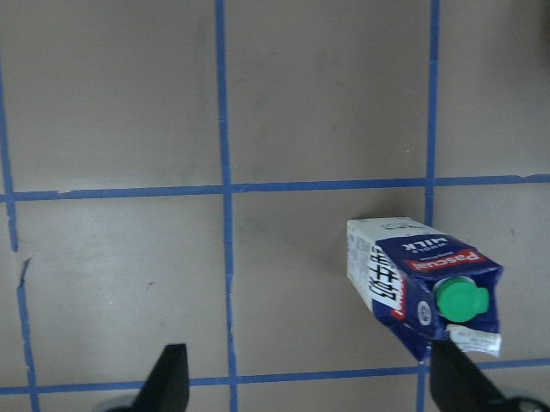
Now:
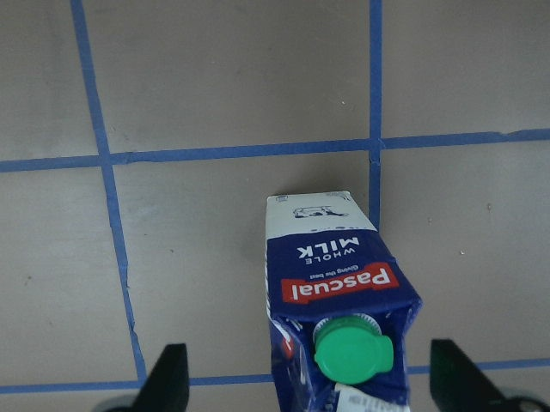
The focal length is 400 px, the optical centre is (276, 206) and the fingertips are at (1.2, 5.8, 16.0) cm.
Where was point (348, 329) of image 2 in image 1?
[459, 283]
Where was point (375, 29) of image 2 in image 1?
[431, 101]
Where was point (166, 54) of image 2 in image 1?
[281, 113]
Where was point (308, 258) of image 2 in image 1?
[413, 250]
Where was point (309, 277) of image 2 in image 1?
[420, 259]
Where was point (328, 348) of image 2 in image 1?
[447, 297]
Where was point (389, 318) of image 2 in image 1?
[481, 280]
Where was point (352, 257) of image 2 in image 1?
[446, 247]
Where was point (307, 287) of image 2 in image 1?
[422, 264]
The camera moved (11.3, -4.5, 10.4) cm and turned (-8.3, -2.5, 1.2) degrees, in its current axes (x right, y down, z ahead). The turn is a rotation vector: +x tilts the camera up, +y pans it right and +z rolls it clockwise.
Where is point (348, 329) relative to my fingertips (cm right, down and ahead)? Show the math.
Same point in image 1: (459, 283)
Lens distortion: small
Without the rotation = (459, 283) rotated by (8.3, 2.5, -1.2) degrees = (478, 221)
Shift in x = 478 − 348 = 130 px
Pixels from centre = 478 − 276 = 202 px
Depth = (focal length × move right − pixels from centre × move ahead) / shift = (400 × 11.3 − 202 × 10.4) / 130 = (4520 − 2100.8) / 130 = 2419.2 / 130 = 18.6 cm
Right of the camera = (x − centre x) × depth / focal length = (348 − 276) × 18.6 / 400 = 3.3 cm
Down from the camera = (y − centre y) × depth / focal length = (329 − 206) × 18.6 / 400 = 5.7 cm
Offset = (right, down, depth) − fingertips = (3.3, 5.7, 18.6) − (1.2, 5.8, 16.0) = (2.1, -0.1, 2.6) cm
Is that point where the fingertips would close? no
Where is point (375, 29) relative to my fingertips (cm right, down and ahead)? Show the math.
Same point in image 1: (431, 101)
Lens distortion: small
Without the rotation = (431, 101) rotated by (8.3, 2.5, -1.2) degrees = (457, 30)
Shift in x = 457 − 375 = 82 px
Pixels from centre = 457 − 276 = 181 px
Depth = (focal length × move right − pixels from centre × move ahead) / shift = (400 × 11.3 − 181 × 10.4) / 82 = (4520 − 1882.4) / 82 = 2637.6 / 82 = 32.2 cm
Right of the camera = (x − centre x) × depth / focal length = (375 − 276) × 32.2 / 400 = 8.0 cm
Down from the camera = (y − centre y) × depth / focal length = (29 − 206) × 32.2 / 400 = -14.2 cm
Offset = (right, down, depth) − fingertips = (8.0, -14.2, 32.2) − (1.2, 5.8, 16.0) = (6.8, -20.0, 16.2) cm
Is that point where the fingertips would close? no
